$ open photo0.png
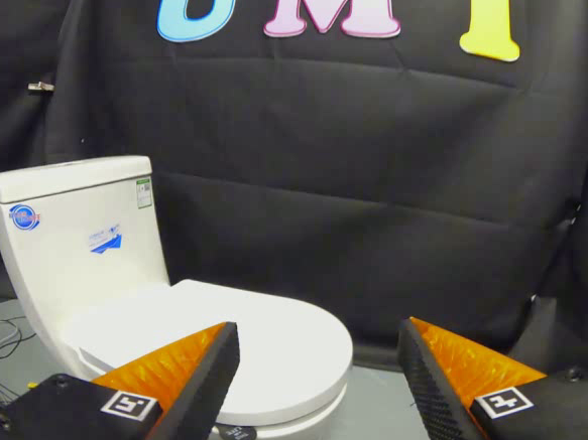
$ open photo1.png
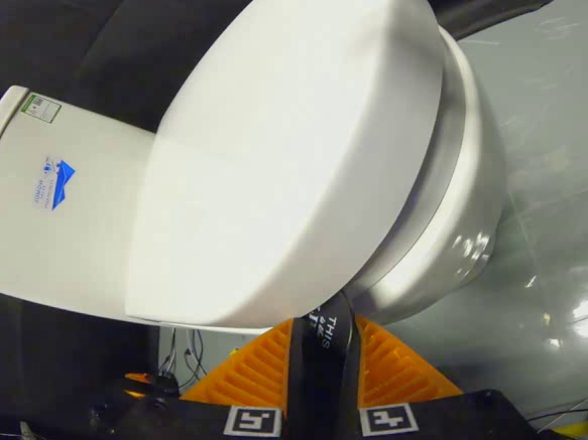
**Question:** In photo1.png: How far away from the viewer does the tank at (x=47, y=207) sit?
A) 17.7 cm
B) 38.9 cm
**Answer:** B

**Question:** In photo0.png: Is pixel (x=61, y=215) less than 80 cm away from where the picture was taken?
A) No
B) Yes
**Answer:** B

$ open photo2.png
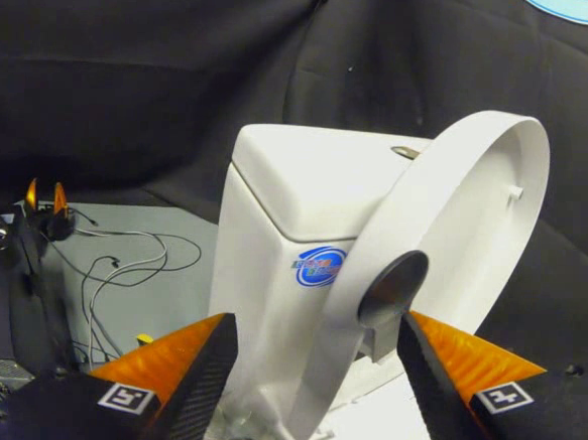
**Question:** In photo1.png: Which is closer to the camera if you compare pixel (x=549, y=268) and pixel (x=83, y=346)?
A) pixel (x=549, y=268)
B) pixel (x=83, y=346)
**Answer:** A

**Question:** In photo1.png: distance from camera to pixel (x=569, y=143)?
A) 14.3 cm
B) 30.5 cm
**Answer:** B

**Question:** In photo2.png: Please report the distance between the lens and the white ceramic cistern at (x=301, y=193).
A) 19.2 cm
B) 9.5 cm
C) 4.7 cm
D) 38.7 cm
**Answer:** A

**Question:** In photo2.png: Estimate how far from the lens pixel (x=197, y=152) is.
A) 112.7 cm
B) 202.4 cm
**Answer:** A

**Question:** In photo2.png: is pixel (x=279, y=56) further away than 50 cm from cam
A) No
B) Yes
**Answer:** B

